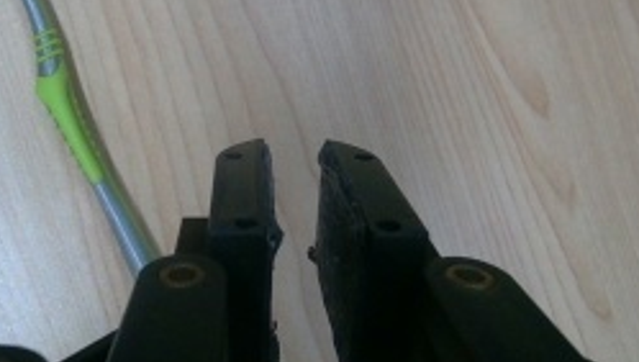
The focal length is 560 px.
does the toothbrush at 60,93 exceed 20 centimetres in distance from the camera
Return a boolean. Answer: False
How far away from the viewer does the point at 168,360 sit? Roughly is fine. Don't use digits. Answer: Six centimetres
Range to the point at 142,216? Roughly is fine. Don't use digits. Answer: Eighteen centimetres
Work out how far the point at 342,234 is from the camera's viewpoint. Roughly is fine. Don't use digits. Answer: Nine centimetres
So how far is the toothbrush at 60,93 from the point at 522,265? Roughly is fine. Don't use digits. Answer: Eighteen centimetres
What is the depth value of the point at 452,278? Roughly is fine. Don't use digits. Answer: Eight centimetres
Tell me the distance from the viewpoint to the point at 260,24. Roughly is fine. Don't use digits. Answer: Nineteen centimetres
